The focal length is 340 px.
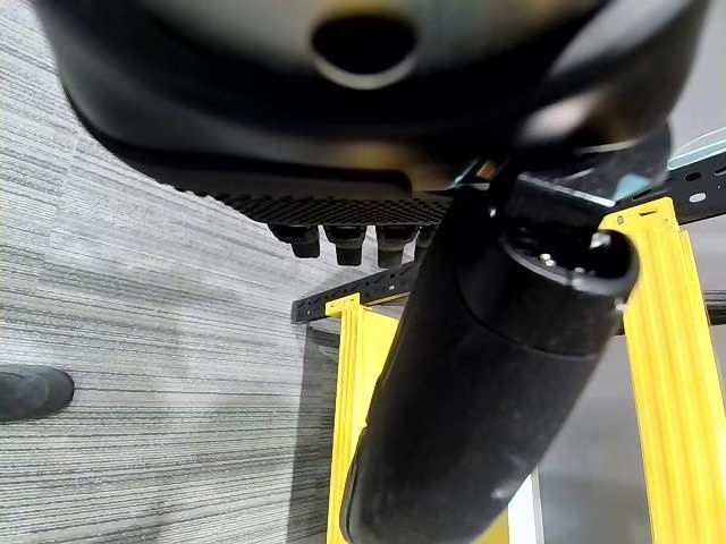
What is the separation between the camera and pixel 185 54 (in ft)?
0.14

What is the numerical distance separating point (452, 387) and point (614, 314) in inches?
1.18

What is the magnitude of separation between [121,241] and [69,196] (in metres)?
0.09

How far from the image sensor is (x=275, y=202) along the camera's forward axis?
7.5cm

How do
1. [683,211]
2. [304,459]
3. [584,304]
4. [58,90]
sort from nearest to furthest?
1. [584,304]
2. [683,211]
3. [58,90]
4. [304,459]

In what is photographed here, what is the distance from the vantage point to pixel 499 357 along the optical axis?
60 millimetres

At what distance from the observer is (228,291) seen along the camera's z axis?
1.989 ft

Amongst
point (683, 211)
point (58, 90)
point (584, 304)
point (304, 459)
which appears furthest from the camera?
point (304, 459)

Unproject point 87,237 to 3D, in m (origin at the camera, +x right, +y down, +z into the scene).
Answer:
(-0.417, -0.068, 0.491)

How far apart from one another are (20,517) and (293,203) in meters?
0.62

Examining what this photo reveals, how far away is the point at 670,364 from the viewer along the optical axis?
27.7 centimetres

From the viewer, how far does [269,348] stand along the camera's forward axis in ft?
2.11

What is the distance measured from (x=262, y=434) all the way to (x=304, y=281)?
29.7 cm

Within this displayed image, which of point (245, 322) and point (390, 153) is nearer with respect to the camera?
point (390, 153)

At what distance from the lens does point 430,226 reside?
0.09 meters

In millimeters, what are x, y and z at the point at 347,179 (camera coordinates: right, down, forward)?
(-6, -20, 65)

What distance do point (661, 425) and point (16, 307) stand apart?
2.346 ft

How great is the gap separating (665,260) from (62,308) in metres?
0.69

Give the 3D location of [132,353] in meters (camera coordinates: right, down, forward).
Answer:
(-0.365, 0.101, 0.508)

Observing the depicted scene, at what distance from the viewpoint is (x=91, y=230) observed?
1.625ft

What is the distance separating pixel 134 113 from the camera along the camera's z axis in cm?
4.8

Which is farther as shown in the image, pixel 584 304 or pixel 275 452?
pixel 275 452

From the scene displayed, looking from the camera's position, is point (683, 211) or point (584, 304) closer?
point (584, 304)
